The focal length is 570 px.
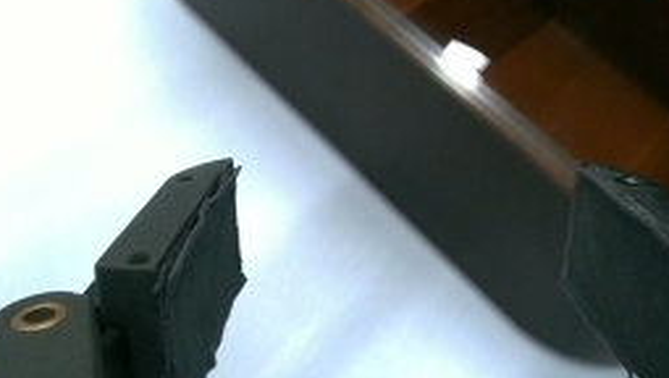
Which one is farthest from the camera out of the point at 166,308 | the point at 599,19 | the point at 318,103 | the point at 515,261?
the point at 599,19

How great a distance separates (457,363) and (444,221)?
4.2 centimetres

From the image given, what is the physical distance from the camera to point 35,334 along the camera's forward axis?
2.58 inches

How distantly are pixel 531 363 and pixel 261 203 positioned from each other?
9.7 cm

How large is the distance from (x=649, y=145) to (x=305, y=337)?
0.519 feet

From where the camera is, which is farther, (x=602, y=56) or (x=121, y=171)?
(x=602, y=56)

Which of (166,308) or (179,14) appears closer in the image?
(166,308)

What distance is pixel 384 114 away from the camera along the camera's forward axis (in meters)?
0.17

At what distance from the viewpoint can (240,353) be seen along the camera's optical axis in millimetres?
161

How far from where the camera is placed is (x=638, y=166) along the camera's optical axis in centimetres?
21.7

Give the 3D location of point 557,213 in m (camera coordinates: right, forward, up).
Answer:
(0.054, 0.135, -0.006)

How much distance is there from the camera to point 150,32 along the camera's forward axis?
21.4 centimetres

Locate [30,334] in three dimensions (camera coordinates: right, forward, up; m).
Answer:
(-0.034, 0.066, -0.016)

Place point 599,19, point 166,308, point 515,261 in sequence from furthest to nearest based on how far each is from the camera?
point 599,19 > point 515,261 > point 166,308

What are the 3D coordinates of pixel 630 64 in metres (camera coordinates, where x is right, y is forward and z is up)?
(0.126, 0.236, 0.053)

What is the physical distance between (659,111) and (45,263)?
236mm

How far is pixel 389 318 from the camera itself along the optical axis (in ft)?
0.56

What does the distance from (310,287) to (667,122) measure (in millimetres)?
167

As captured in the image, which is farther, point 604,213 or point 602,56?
point 602,56

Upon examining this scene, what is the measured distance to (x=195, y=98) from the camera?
0.20 m

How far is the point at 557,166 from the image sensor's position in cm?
13.0

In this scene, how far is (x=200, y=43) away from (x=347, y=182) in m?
0.08

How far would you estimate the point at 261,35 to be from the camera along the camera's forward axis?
0.634 ft
